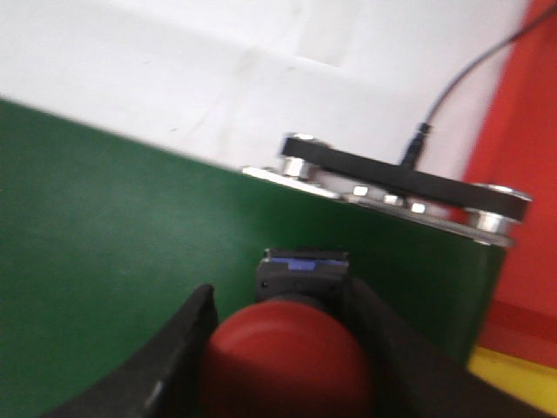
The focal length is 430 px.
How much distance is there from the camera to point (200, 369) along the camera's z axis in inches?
3.46

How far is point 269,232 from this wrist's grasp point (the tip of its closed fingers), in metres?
0.078

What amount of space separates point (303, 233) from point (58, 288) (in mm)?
113

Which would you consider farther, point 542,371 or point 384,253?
point 542,371

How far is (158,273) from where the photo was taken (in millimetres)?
194

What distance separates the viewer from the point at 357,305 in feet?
0.323

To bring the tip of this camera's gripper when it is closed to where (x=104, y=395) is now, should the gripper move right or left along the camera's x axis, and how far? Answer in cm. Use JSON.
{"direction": "left", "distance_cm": 3.0}

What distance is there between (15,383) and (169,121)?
0.157 meters

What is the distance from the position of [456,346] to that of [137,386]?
0.532 feet

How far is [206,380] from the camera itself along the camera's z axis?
0.280 ft

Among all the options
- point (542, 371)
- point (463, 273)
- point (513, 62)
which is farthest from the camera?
point (542, 371)

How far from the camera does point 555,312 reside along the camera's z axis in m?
0.253

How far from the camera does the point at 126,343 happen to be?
0.637 feet

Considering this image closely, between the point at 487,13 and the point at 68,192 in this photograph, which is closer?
the point at 68,192

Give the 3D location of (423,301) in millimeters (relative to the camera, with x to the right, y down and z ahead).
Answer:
(65, 46, 191)

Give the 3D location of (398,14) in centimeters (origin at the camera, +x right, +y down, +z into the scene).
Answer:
(7.5, -11.2, 26.3)

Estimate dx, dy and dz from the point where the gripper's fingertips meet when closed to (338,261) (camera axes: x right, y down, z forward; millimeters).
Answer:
(15, -14, 6)

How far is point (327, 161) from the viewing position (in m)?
0.214

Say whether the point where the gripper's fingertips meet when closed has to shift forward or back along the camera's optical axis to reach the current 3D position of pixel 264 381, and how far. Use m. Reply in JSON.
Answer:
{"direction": "back", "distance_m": 0.035}

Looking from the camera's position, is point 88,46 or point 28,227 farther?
point 88,46

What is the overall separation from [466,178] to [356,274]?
3.48 inches

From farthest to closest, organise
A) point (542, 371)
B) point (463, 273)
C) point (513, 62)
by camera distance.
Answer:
point (542, 371), point (513, 62), point (463, 273)

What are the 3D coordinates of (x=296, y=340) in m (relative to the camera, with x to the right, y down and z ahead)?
(0.004, 0.027, 0.083)

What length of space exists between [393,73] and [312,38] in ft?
0.177

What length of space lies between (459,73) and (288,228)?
0.505 ft

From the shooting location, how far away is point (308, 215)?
0.192m

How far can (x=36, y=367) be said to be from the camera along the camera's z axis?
0.195m
